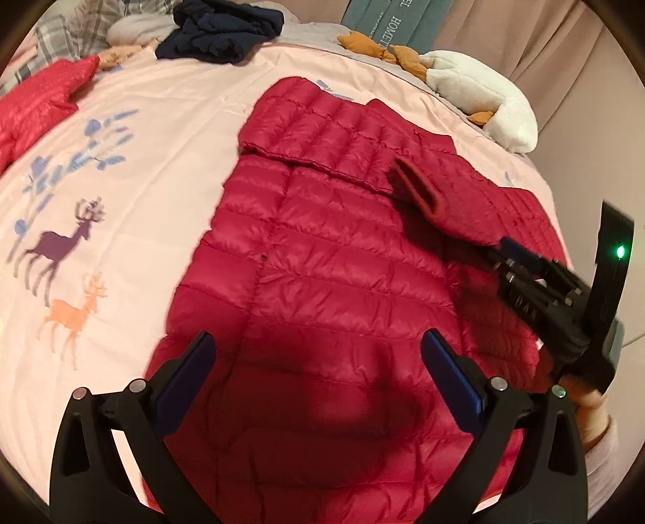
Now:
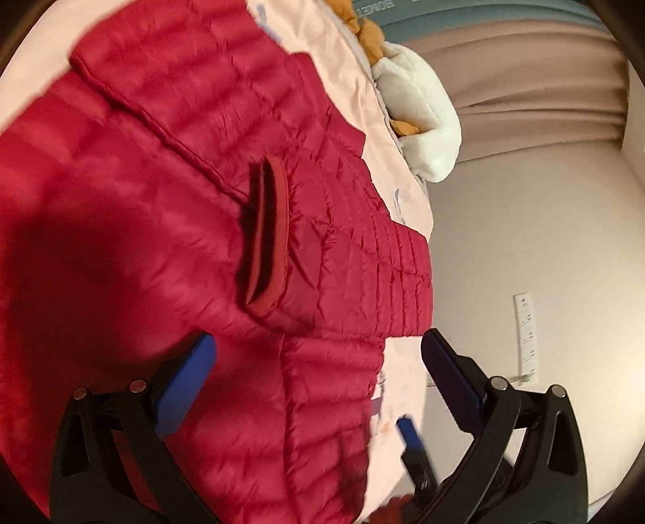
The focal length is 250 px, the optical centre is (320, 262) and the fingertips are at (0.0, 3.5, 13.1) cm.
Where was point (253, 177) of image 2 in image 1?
[389, 179]
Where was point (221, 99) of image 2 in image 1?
[348, 146]
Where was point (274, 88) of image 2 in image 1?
[372, 130]
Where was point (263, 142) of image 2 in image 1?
[384, 161]
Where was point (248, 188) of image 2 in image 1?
[389, 186]
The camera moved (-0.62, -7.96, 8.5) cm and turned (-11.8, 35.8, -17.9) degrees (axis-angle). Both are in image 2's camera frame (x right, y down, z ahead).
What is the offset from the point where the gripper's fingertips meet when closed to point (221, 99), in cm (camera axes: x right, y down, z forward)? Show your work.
Match in image 1: (348, 146)
Lens distortion: too large to triangulate
Depth by eye ≈ 12.2 cm
Right of the camera ≈ -6.1 cm
Down from the camera ≈ -10.2 cm
Offset = (right, down, depth) − fingertips = (-6.1, -10.2, 12.2) − (0.0, 3.5, 13.1) = (-6.1, -13.7, -0.9) cm
Between the fingers? no
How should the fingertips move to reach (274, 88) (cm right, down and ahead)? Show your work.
Match in image 1: (372, 130)
Lens distortion: too large to triangulate
Depth by eye ≈ 16.4 cm
Right of the camera ≈ -3.7 cm
Down from the camera ≈ -14.2 cm
Offset = (right, down, depth) − fingertips = (-3.7, -14.2, 16.4) − (0.0, 3.5, 13.1) = (-3.7, -17.7, 3.3) cm
Between the fingers? no
